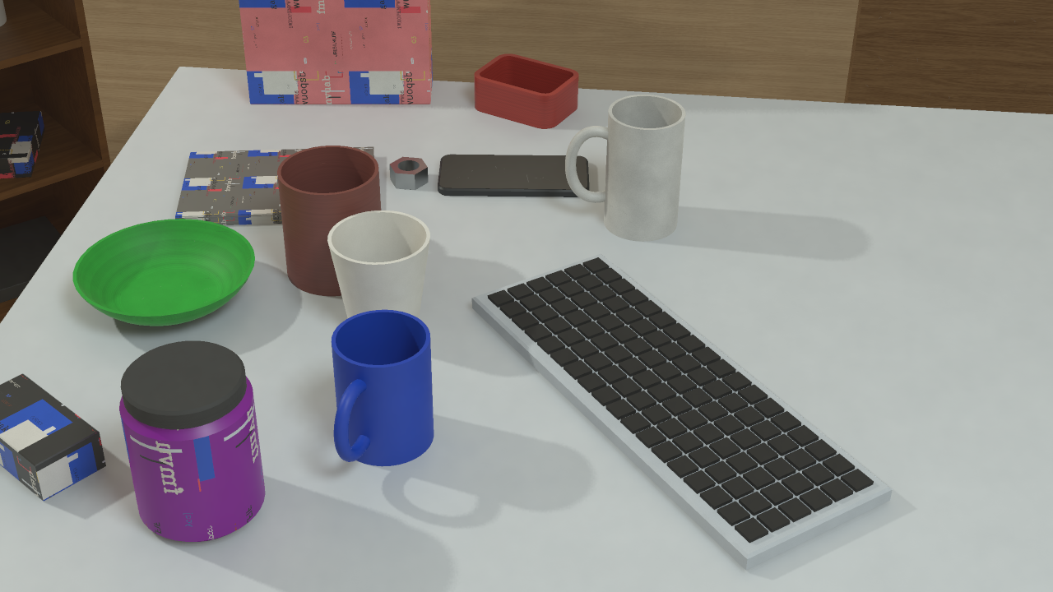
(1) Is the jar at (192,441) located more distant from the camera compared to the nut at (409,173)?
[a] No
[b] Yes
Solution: a
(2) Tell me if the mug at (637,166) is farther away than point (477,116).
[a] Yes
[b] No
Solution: b
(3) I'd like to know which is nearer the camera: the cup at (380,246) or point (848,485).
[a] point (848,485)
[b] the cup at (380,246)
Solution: a
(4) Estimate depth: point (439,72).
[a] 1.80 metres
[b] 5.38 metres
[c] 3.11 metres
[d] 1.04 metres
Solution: c
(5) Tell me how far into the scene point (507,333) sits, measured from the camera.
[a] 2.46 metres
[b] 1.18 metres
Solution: b
